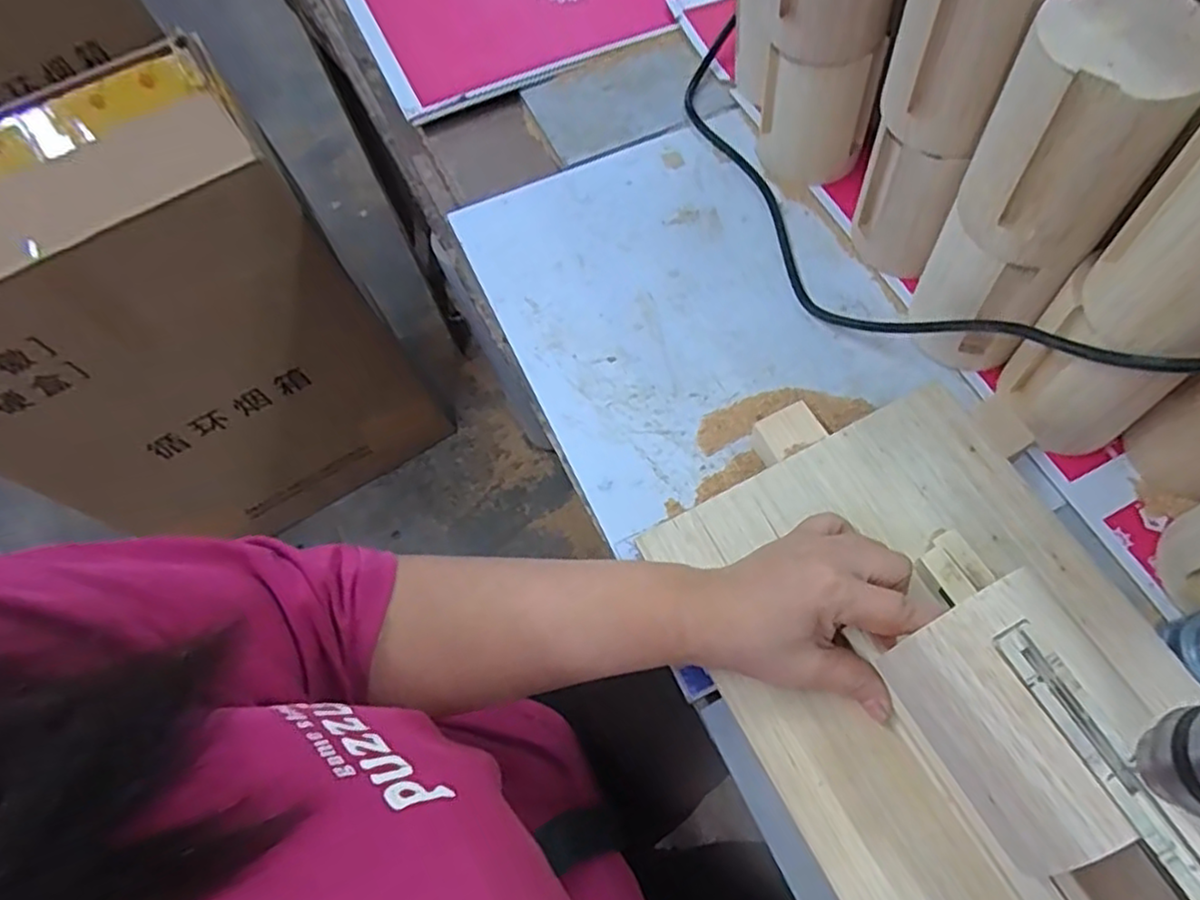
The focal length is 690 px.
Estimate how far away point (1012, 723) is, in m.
0.252
